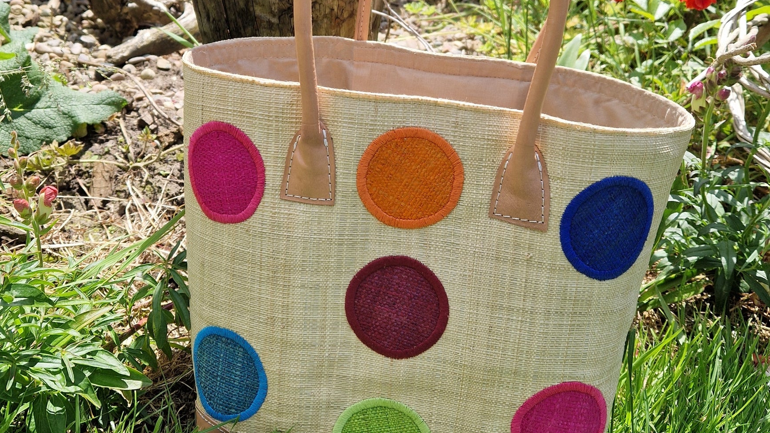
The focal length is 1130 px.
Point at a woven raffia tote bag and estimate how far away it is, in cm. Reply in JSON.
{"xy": [421, 236], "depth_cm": 82.0}
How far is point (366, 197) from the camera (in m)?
0.815
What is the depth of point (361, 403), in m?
0.860
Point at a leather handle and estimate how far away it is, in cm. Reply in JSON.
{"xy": [521, 154], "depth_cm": 77.8}
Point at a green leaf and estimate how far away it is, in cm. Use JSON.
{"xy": [19, 97], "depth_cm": 117.6}
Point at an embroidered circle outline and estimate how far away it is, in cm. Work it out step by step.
Location: (374, 202)
Edge pixels: (356, 182), (464, 174)
Apparent size = √((464 - 356)² + (182 - 174)²) = 108 px
Actual size ≈ 7.7 cm
Depth = focal length · actual size / apparent size = 1130 · 7.7 / 108 = 80.6 cm
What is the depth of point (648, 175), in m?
0.786
